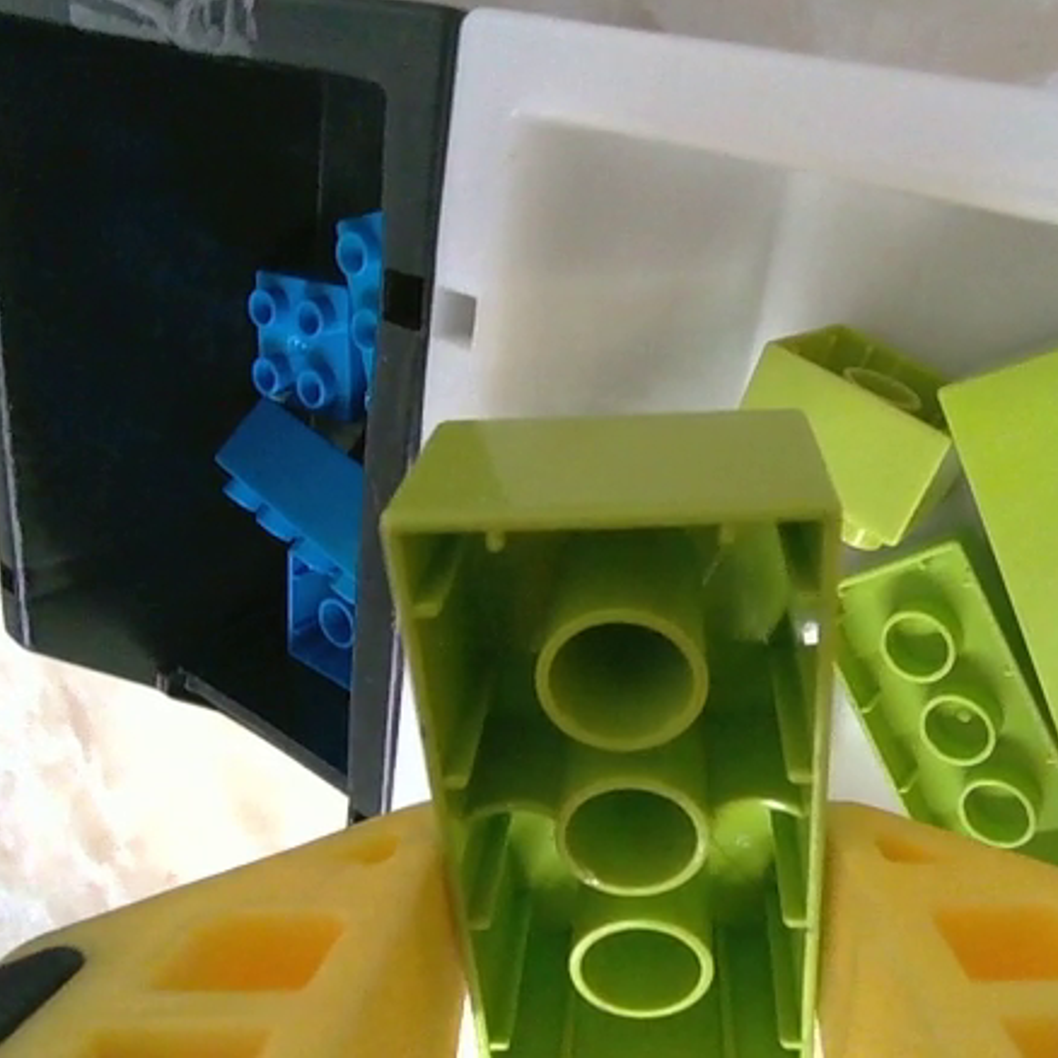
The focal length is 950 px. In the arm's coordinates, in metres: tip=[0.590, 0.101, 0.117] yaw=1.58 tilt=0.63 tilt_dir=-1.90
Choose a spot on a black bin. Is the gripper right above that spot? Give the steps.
Black bin: pixel (102, 262)
Where the gripper would land: (639, 847)
Gap right in the picture ~ -0.156 m
Gap up in the picture ~ 0.054 m
Picture right, in the arm's axes = (cos(yaw), sin(yaw)) = (cos(1.58), sin(1.58)) = (-0.009, 1.000)
Picture up, in the arm's axes = (-sin(yaw), cos(yaw)) = (-1.000, -0.009)
Move = gap right * picture right + gap up * picture up = -0.156 * (-0.009, 1.000) + 0.054 * (-1.000, -0.009) = (-0.053, -0.156) m
Goal = tip + move = (0.590, 0.101) + (-0.053, -0.156) = (0.537, -0.055) m
Distance to move = sqrt((-0.053)**2 + (-0.156)**2) = 0.165 m
Lined up (within 0.02 m)? 0.165 >= 0.02, so no
